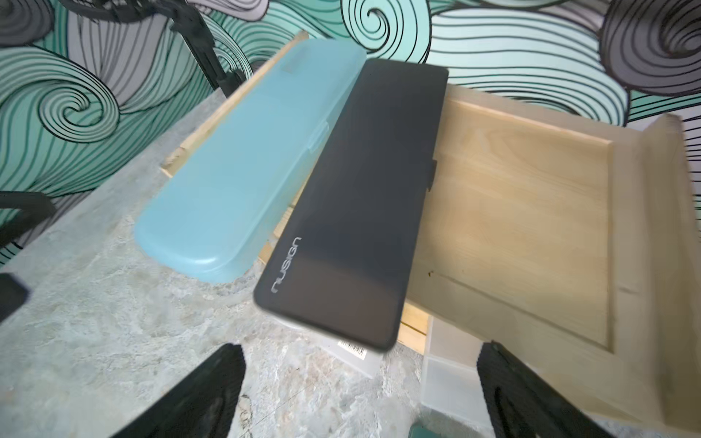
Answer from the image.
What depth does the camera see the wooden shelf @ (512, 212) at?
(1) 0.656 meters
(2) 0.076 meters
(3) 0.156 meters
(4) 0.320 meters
(3) 0.156 meters

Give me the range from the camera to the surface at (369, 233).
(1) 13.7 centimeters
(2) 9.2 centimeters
(1) 13.7 centimeters

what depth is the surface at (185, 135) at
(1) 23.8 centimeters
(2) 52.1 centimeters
(2) 52.1 centimeters

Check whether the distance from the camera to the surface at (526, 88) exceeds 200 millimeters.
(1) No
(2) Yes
(2) Yes

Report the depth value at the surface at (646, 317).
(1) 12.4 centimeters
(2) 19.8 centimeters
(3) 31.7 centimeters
(1) 12.4 centimeters

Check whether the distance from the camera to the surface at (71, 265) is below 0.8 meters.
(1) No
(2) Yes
(2) Yes

